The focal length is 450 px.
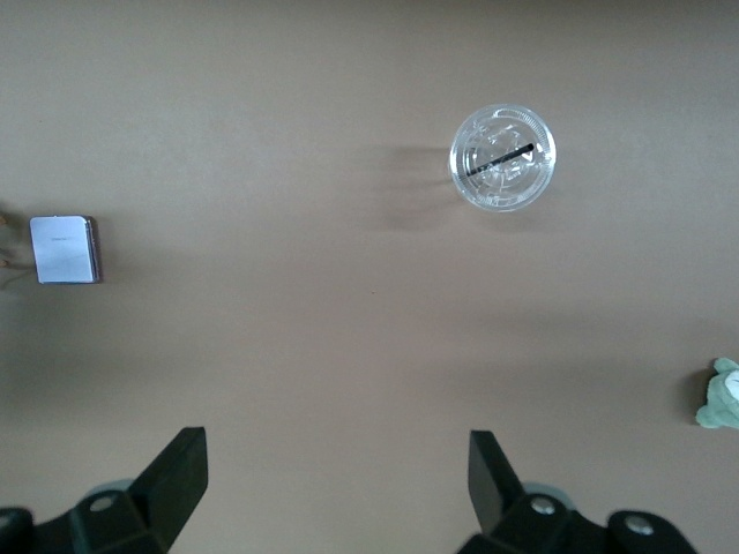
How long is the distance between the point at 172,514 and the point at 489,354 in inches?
20.12

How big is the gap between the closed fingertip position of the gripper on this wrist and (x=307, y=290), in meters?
0.43

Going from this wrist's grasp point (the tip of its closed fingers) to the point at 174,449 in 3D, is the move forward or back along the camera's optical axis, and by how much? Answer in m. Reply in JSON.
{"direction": "back", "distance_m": 0.033}

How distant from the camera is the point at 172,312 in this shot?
1.935 feet

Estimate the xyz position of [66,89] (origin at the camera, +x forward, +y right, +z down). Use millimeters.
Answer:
(549, -380, -235)

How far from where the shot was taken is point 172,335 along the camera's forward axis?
1.951ft

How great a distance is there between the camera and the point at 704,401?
592 mm

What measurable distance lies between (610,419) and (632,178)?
31.9cm

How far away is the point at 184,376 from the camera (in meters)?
0.60

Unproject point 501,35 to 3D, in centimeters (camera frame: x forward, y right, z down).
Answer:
(52.8, 15.4, -29.0)

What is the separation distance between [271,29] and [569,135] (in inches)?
15.10

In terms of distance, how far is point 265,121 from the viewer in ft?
1.80

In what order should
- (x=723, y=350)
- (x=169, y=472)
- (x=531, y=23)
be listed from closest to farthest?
(x=169, y=472) < (x=531, y=23) < (x=723, y=350)

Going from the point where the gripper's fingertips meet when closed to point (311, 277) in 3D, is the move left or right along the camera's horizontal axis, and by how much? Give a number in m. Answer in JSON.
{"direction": "left", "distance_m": 0.068}

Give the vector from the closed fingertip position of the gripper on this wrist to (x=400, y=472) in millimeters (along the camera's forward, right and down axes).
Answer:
(454, 49, 209)

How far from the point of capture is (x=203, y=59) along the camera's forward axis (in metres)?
0.54

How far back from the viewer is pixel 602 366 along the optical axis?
58.8cm

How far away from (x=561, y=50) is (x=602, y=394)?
44.0 centimetres

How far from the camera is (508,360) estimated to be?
0.59 m

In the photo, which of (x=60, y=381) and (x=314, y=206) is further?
(x=60, y=381)

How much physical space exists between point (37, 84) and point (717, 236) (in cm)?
87.1

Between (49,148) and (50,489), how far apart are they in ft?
1.56

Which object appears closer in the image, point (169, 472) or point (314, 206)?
point (169, 472)

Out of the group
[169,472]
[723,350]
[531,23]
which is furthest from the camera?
[723,350]

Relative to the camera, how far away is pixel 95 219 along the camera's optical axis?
22.57 inches

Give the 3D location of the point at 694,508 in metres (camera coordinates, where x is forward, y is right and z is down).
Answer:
(0.616, 0.448, 0.320)

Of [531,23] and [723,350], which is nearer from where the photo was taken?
[531,23]
